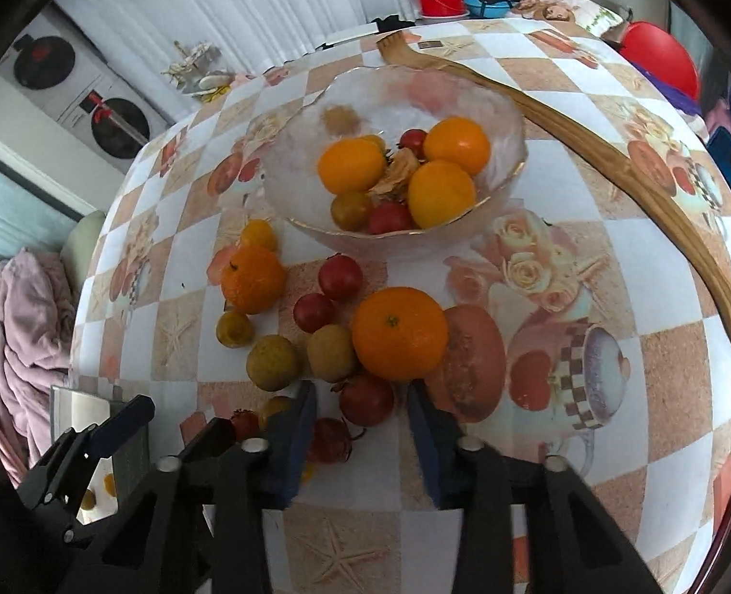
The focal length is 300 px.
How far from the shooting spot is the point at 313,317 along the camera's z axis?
0.14 meters

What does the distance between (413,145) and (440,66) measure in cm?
13.6

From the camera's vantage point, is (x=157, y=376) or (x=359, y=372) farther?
(x=157, y=376)

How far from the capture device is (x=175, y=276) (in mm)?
207

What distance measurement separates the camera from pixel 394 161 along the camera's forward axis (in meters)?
0.14

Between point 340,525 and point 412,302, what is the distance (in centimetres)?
11.2

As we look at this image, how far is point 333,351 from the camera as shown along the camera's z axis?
0.12 meters

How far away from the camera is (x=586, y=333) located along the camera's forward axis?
109 mm

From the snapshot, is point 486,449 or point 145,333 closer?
point 486,449

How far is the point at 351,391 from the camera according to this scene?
117 mm

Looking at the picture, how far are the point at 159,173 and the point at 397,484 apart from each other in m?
0.42

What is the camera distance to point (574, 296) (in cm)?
11.7

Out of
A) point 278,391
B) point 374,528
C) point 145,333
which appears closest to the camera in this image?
point 374,528

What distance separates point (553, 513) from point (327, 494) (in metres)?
0.11

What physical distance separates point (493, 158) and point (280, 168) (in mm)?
110

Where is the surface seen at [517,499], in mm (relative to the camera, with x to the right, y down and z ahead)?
(43, 56, 60)

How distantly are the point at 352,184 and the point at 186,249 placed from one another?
15.8 centimetres

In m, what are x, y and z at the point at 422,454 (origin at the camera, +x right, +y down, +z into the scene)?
(0.019, 0.050, 0.084)

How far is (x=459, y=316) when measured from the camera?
13.2 centimetres

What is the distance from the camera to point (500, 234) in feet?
0.46

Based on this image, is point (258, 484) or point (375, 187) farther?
point (375, 187)

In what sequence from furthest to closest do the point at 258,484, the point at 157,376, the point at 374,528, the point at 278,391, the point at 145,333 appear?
the point at 145,333 > the point at 157,376 > the point at 278,391 > the point at 374,528 > the point at 258,484

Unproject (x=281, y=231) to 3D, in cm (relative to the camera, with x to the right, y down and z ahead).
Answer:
(-5.4, -4.3, 18.3)
